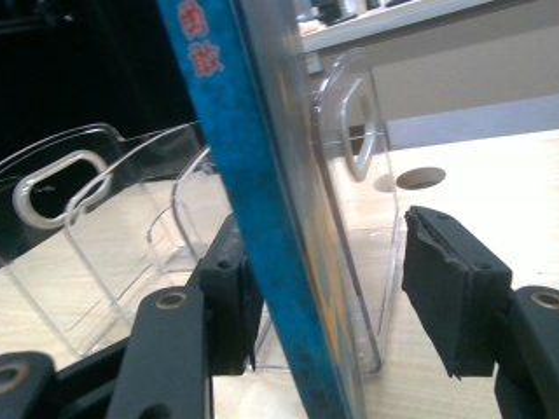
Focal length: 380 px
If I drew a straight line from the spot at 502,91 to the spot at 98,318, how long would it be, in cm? They're about 149cm apart.
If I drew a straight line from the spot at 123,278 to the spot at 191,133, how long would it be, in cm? They're about 12cm apart.
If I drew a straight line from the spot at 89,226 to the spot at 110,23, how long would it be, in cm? They're about 135cm apart.
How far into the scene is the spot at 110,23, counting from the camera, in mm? The depth is 1325mm.
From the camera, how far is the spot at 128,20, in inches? That's 53in.
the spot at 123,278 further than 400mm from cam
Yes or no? No
